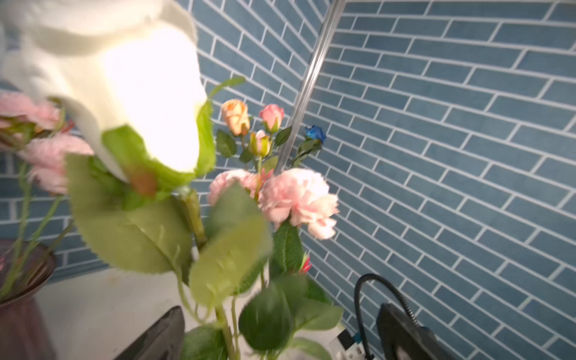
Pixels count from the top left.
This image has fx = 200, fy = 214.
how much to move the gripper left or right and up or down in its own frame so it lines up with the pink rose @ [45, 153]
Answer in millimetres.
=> left by 247 mm, then up by 28 mm
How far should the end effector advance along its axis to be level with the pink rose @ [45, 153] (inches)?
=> about 5.7 in
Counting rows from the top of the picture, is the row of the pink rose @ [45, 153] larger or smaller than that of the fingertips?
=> smaller
